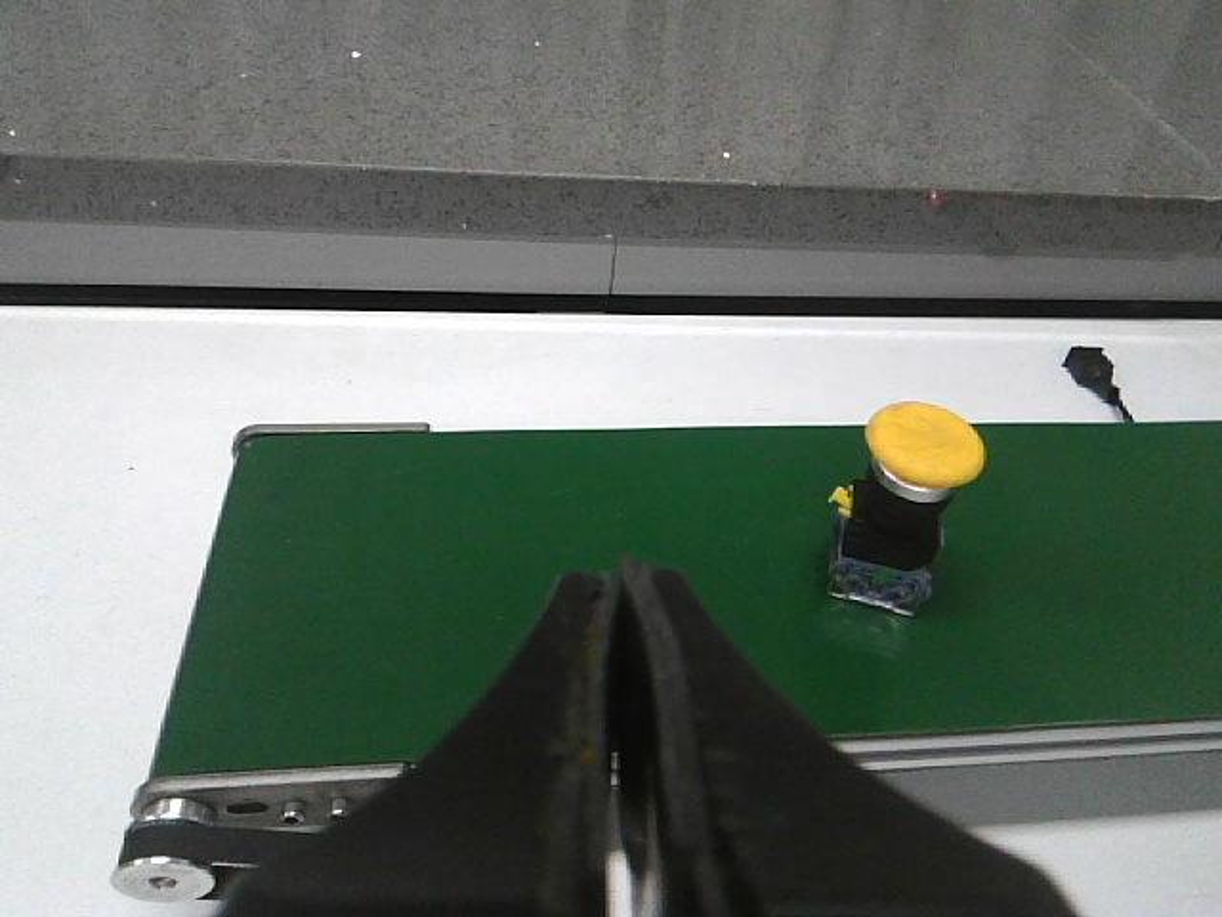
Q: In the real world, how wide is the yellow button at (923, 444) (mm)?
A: about 38 millimeters
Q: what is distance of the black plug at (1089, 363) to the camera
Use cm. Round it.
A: about 58 centimeters
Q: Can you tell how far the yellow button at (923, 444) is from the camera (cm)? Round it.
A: about 31 centimeters
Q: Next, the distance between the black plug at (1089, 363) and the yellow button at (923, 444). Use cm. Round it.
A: about 33 centimeters
